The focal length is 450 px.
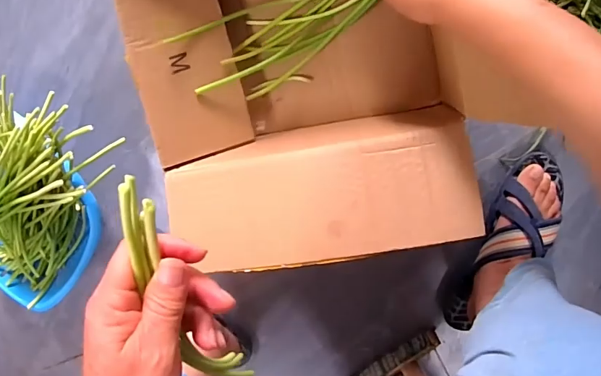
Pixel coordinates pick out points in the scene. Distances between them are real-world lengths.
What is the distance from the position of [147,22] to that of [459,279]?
0.519m

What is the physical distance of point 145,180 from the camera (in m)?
0.605

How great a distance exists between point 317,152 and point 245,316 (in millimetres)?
316

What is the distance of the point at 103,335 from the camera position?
0.212m

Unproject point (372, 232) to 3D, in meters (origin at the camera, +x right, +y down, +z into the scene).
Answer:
(0.072, 0.043, 0.437)

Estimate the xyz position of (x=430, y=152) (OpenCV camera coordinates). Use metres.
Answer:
(0.134, -0.035, 0.440)

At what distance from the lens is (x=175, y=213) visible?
483 millimetres

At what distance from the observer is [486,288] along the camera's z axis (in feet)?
1.594

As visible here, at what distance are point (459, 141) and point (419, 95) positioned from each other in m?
0.106

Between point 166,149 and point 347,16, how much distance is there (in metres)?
0.261

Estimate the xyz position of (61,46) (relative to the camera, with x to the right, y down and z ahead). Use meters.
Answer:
(-0.336, -0.206, 0.547)

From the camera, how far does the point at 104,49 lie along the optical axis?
1.786 ft

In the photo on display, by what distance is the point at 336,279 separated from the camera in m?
0.622

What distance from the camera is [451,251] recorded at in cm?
58.5

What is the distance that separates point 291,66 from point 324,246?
219 millimetres

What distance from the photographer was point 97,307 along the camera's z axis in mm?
220

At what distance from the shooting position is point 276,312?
65.3 centimetres

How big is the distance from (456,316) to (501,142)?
0.821 ft
